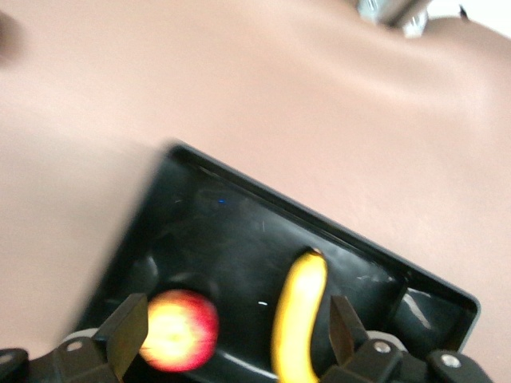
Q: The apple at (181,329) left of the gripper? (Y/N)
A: Y
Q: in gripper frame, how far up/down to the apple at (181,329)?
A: 7.7 cm down
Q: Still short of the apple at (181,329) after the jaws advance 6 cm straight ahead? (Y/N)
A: Y
